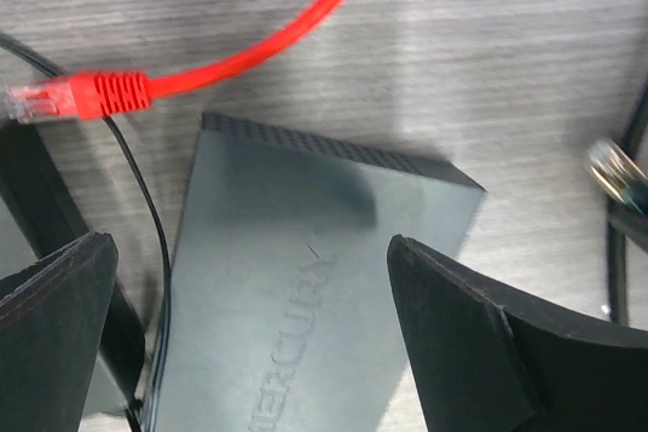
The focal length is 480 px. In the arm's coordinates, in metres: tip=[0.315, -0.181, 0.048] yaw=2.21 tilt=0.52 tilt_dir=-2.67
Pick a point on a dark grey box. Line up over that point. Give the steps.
Dark grey box: at (287, 360)
Spot straight below the gripper: (249, 231)
Error right in the image ≈ 0.015 m
Error up in the image ≈ -0.057 m
Image right, in the arm's axes = (cos(yaw), sin(yaw)) = (cos(2.21), sin(2.21)) = (-0.597, 0.803)
Image up, in the arm's axes = (-sin(yaw), cos(yaw)) = (-0.803, -0.597)
Move = error right × image right + error up × image up = 0.015 × (-0.597, 0.803) + (-0.057) × (-0.803, -0.597) = (0.037, 0.046) m
New position = tip + move = (0.315, -0.181) + (0.037, 0.046) = (0.352, -0.135) m
Distance to move = √(0.037² + 0.046²) = 0.059 m
Already lined up (within 0.02 m)? 0.059 ≥ 0.02, so no
